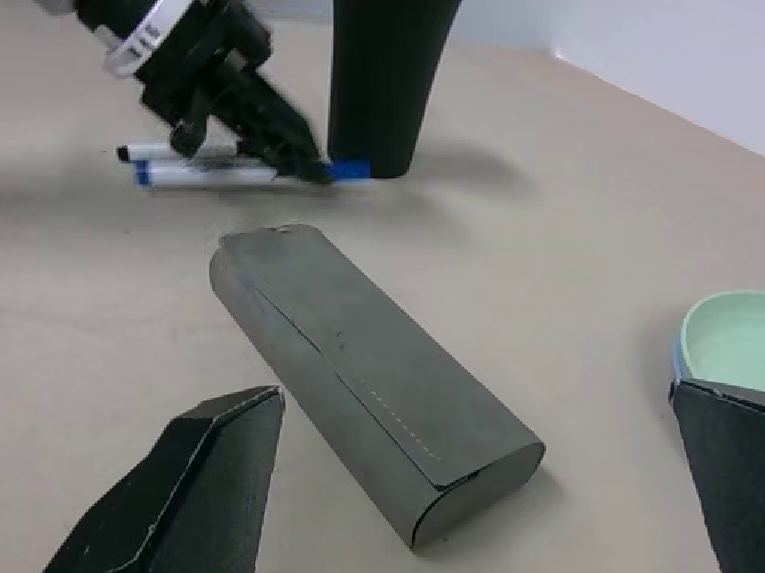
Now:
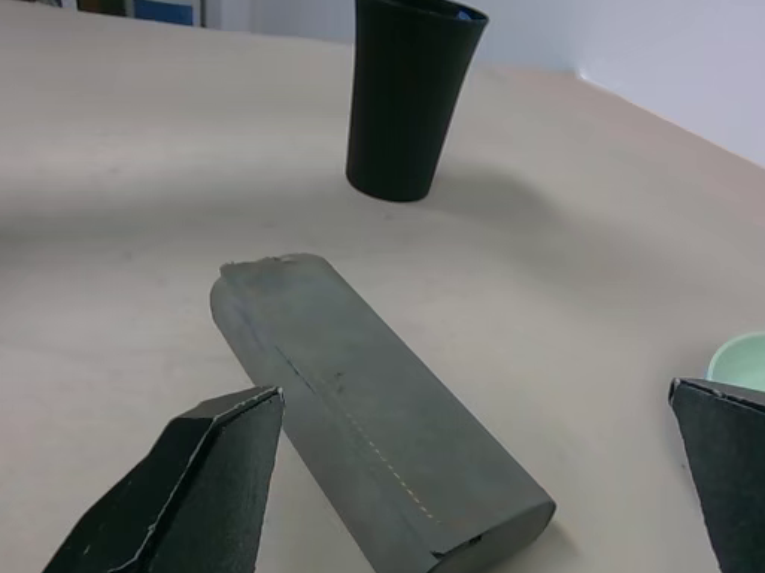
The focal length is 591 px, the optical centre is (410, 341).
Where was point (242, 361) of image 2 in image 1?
[243, 327]
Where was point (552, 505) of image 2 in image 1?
[541, 446]
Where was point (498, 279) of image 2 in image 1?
[482, 249]
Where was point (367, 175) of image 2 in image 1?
[348, 151]
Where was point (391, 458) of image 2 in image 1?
[392, 406]
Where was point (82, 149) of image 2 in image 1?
[68, 129]
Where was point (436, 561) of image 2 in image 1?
[438, 494]
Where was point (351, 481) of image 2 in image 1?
[355, 429]
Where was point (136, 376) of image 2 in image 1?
[142, 342]
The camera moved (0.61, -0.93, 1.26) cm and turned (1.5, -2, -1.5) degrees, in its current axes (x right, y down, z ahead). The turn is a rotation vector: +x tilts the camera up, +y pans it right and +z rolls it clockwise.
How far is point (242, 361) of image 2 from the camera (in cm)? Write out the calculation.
Match in image 1: (243, 327)
Lens distortion: small
With the camera's turn undone = (243, 327) rotated by (-1.5, 2, 1.5) degrees = (265, 338)
Parallax in x = 265 − 242 = 23 px
Pixels from centre = 265 − 410 = -145 px
Depth = (focal length × move right − pixels from centre × move ahead) ÷ parallax = (591 × 0.61 − (-145) × 1.26) ÷ 23 = (360.51 − (-182.7)) ÷ 23 = 543.21 ÷ 23 = 23.6 cm
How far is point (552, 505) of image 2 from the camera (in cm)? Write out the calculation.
Match in image 1: (541, 446)
Lens distortion: small
With the camera's turn undone = (541, 446) rotated by (-1.5, 2, 1.5) degrees = (561, 467)
Parallax in y = 467 − 505 = -38 px
Pixels from centre = 467 − 341 = 126 px
Depth = (focal length × move down − pixels from centre × move ahead) ÷ parallax = (591 × (-0.93) − 126 × 1.26) ÷ (-38) = (-549.63 − 158.76) ÷ (-38) = -708.39 ÷ (-38) = 18.6 cm
